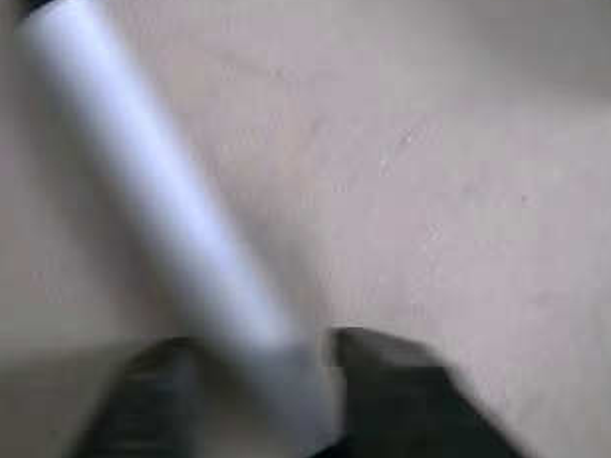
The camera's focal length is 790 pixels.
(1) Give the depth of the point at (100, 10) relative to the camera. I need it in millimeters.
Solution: 105mm or so.
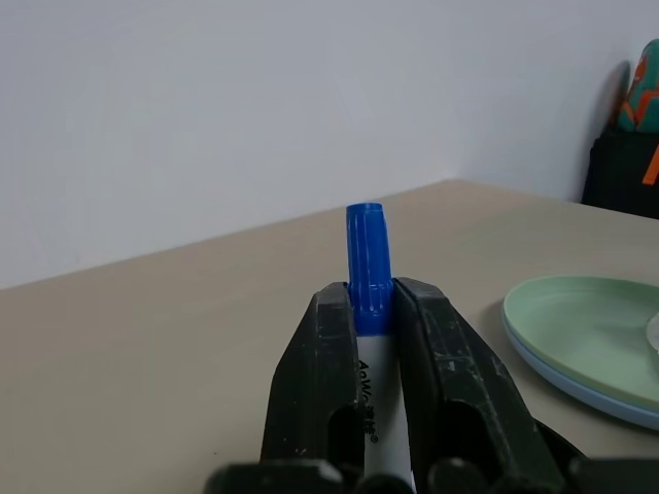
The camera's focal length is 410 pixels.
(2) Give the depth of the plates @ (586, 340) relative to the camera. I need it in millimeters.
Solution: 337mm or so.
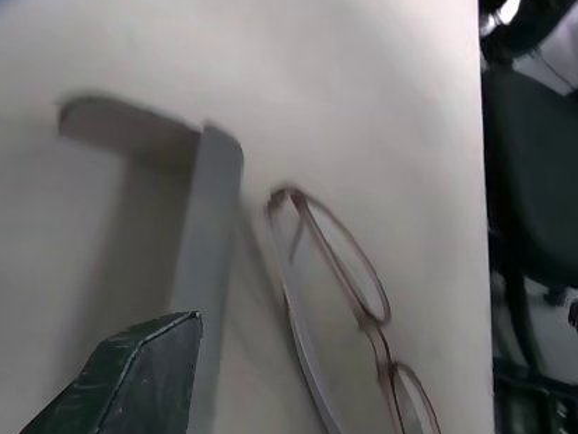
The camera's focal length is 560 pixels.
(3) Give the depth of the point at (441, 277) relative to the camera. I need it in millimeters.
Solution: 249mm or so.
